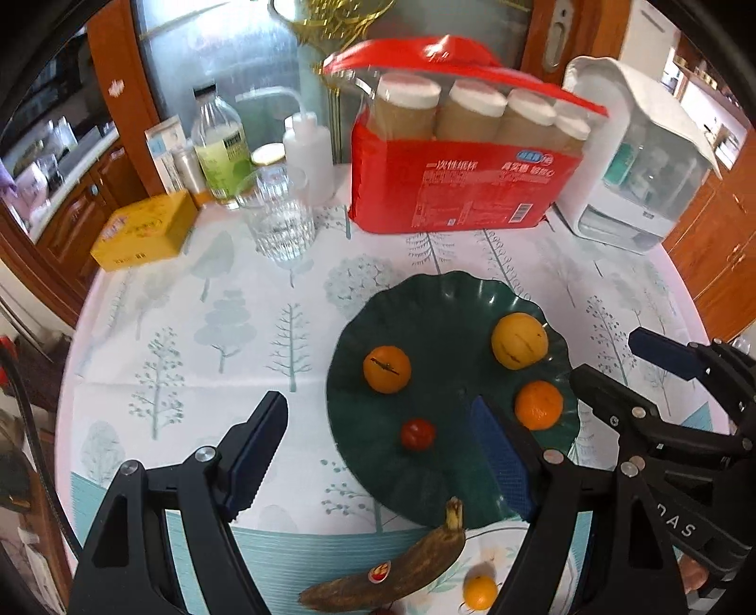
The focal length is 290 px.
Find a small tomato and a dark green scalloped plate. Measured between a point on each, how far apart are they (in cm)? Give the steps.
Small tomato: pixel (417, 434), depth ≈ 21.5 cm
Dark green scalloped plate: pixel (439, 322), depth ≈ 28.4 cm
Offset across the image ≈ 9.2 cm
Depth offset = 28.4 - 21.5 = 6.9 cm
Distance = √(offset across the image² + depth offset²) = √(9.2² + 6.9²) = 11.5 cm
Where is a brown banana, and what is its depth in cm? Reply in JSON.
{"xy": [392, 567], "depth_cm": 16.1}
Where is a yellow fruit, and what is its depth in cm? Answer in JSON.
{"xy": [519, 341], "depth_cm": 23.1}
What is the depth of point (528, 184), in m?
0.283
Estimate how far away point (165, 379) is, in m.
0.251
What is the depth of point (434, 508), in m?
0.192
